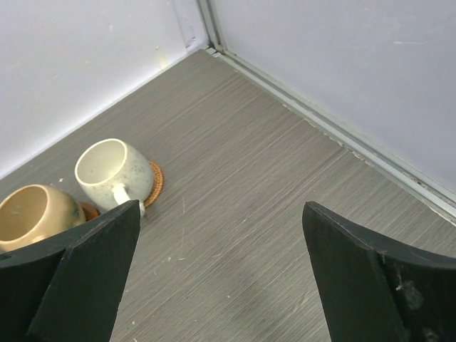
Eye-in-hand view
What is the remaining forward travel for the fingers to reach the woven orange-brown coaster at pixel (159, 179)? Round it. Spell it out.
twenty centimetres
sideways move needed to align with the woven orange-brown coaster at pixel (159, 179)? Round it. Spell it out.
ten centimetres left
